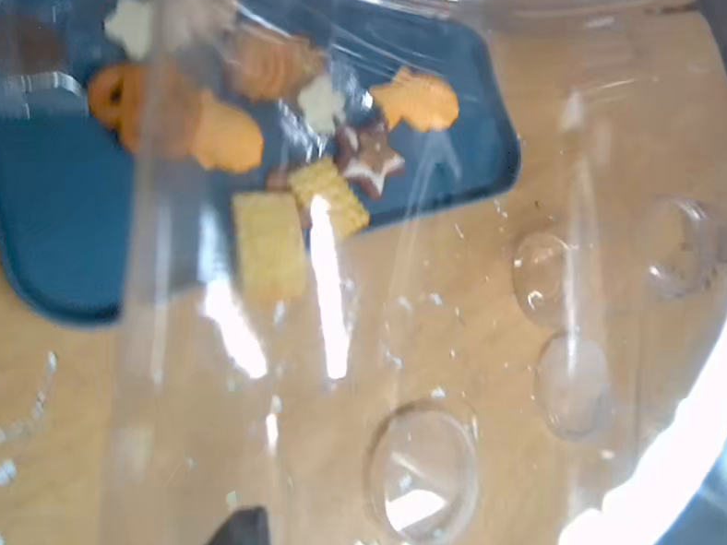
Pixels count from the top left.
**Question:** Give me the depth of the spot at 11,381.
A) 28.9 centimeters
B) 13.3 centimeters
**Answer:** A

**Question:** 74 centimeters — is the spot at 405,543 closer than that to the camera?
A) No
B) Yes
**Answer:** B

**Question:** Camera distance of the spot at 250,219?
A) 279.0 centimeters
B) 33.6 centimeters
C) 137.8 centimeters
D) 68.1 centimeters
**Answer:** B

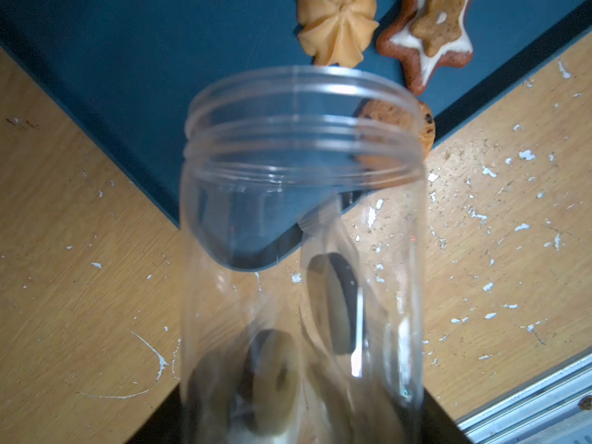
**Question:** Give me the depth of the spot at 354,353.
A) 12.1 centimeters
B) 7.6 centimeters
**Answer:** B

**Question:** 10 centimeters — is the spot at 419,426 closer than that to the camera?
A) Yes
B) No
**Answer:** A

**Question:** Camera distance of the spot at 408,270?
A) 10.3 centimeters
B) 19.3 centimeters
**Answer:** B

